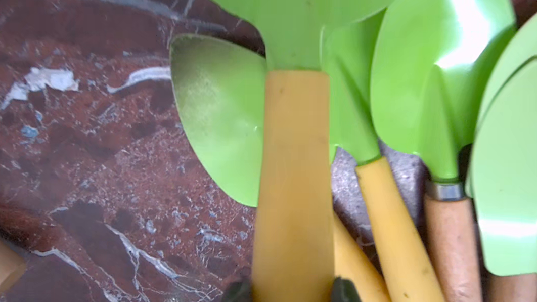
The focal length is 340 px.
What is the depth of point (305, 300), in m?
0.082
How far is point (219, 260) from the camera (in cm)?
21.6
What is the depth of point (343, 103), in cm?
17.1
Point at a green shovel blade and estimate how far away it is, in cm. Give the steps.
Position in the image: (450, 22)
Edge pixels: (382, 24), (493, 66)
Size in pixels = √((493 − 382)² + (66 − 24)²) = 119 px
Actual size ≈ 5.9 cm
Distance from the camera = focal length × actual size ÷ size in pixels = 340 × 5.9 ÷ 119 = 16.9 cm
